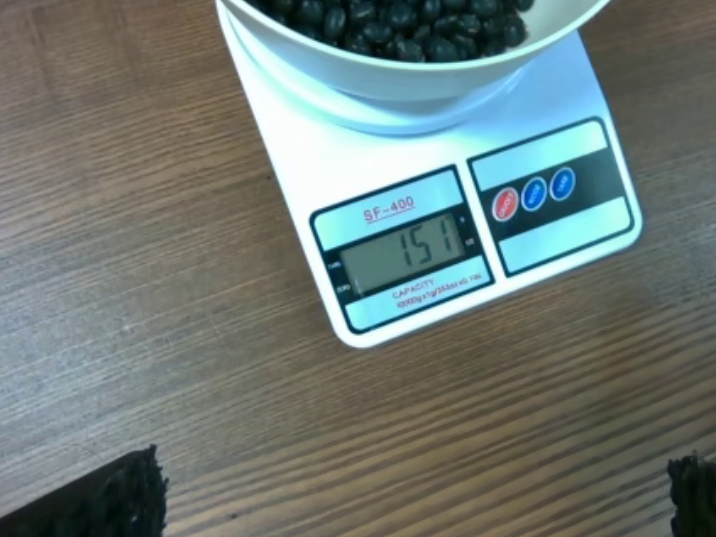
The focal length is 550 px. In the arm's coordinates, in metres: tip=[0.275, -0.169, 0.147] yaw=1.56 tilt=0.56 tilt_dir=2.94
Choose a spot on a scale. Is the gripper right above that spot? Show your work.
Scale: at (461, 195)
Spot straight below the gripper: (386, 396)
Gap right in the image ≈ 0.030 m
Gap up in the image ≈ 0.089 m
Image right, in the arm's axes = (cos(yaw), sin(yaw)) = (cos(1.56), sin(1.56)) = (0.011, 1.000)
Image up, in the arm's axes = (-sin(yaw), cos(yaw)) = (-1.000, 0.011)
Move = gap right × image right + gap up × image up = 0.030 × (0.011, 1.000) + 0.089 × (-1.000, 0.011) = (-0.089, 0.031) m
Target = tip + move = (0.275, -0.169) + (-0.089, 0.031) = (0.186, -0.138) m
Distance to move = √((-0.089)² + 0.031²) = 0.094 m
Lined up (within 0.02 m)? 0.094 ≥ 0.02, so no
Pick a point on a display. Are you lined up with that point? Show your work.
Display: at (420, 246)
Spot straight below the gripper: (386, 396)
Gap right in the image ≈ 0.012 m
Gap up in the image ≈ 0.067 m
Image right, in the arm's axes = (cos(yaw), sin(yaw)) = (cos(1.56), sin(1.56)) = (0.011, 1.000)
Image up, in the arm's axes = (-sin(yaw), cos(yaw)) = (-1.000, 0.011)
Move = gap right × image right + gap up × image up = 0.012 × (0.011, 1.000) + 0.067 × (-1.000, 0.011) = (-0.067, 0.013) m
Target = tip + move = (0.275, -0.169) + (-0.067, 0.013) = (0.208, -0.156) m
Distance to move = √((-0.067)² + 0.013²) = 0.068 m
Lined up (within 0.02 m)? 0.068 ≥ 0.02, so no
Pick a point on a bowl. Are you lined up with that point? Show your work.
Bowl: at (380, 78)
Spot straight below the gripper: (386, 396)
Gap right in the image ≈ -0.008 m
Gap up in the image ≈ 0.107 m
Image right, in the arm's axes = (cos(yaw), sin(yaw)) = (cos(1.56), sin(1.56)) = (0.011, 1.000)
Image up, in the arm's axes = (-sin(yaw), cos(yaw)) = (-1.000, 0.011)
Move = gap right × image right + gap up × image up = -0.008 × (0.011, 1.000) + 0.107 × (-1.000, 0.011) = (-0.107, -0.007) m
Target = tip + move = (0.275, -0.169) + (-0.107, -0.007) = (0.168, -0.176) m
Distance to move = √((-0.107)² + (-0.007)²) = 0.107 m
Lined up (within 0.02 m)? 0.107 ≥ 0.02, so no
